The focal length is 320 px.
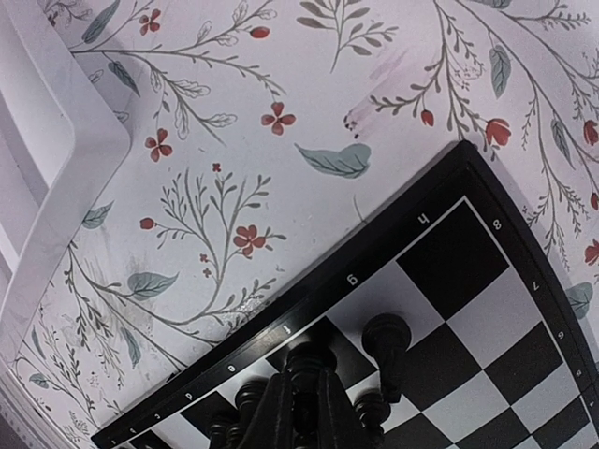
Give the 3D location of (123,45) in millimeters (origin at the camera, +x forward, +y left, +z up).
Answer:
(123, 87, 87)

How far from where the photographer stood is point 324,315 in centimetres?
11.1

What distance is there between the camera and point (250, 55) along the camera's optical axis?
0.116 metres

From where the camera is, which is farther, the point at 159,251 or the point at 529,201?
the point at 159,251

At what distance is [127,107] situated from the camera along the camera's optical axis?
12.8cm

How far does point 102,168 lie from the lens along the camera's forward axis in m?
0.121

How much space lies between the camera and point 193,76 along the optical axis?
0.121 meters

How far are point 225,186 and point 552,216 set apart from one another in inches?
5.52

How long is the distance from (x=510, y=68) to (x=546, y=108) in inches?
0.89

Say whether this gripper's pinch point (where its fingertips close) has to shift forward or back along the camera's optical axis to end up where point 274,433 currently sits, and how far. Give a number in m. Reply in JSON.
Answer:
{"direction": "back", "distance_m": 0.033}

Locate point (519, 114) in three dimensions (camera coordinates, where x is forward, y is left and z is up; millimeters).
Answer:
(104, -89, 44)

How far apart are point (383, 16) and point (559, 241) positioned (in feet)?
0.398

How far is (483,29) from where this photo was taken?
100 mm

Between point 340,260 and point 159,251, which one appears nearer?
point 340,260

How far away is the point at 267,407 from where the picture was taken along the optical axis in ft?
0.233

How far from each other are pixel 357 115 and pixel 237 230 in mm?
66

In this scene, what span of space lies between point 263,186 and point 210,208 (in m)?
0.025

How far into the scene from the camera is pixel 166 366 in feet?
0.483

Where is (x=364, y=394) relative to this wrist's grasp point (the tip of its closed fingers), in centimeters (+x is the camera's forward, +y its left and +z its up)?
(2.1, -2.4, -1.7)

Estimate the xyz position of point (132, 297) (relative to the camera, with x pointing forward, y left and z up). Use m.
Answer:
(0.143, 0.085, -0.038)

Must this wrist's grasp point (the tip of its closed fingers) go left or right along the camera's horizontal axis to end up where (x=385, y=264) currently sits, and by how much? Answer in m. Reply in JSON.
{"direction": "right", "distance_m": 0.027}

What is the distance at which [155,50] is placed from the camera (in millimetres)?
121

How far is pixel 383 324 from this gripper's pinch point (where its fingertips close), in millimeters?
34

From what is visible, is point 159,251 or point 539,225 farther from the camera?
point 159,251

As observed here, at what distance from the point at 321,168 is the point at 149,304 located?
10.5 centimetres
